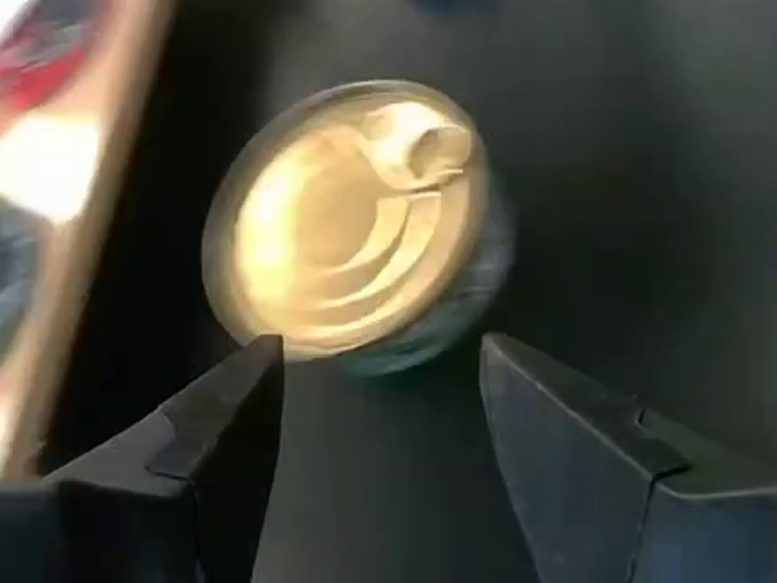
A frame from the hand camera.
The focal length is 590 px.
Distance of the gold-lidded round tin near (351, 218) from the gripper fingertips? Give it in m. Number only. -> 0.054
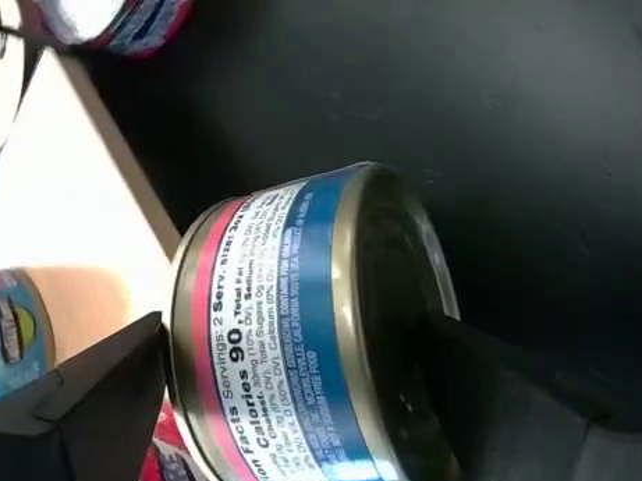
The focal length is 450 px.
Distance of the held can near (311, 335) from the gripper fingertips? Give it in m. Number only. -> 0.030
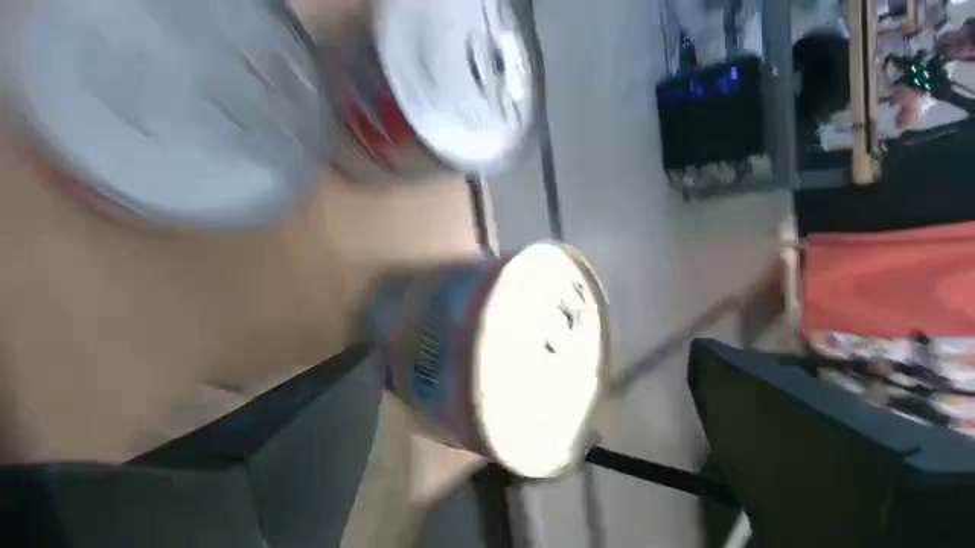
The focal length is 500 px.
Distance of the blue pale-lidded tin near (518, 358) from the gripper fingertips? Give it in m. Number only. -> 0.059
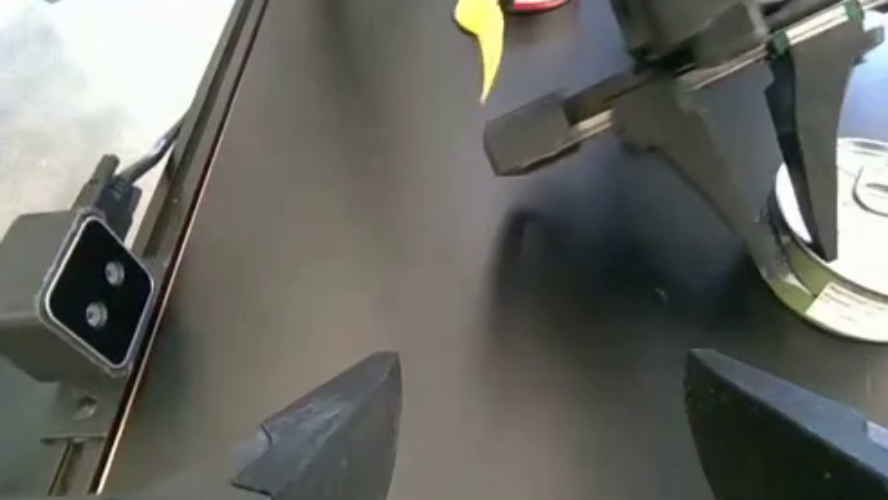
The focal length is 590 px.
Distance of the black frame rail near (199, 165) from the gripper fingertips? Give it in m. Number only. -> 0.250
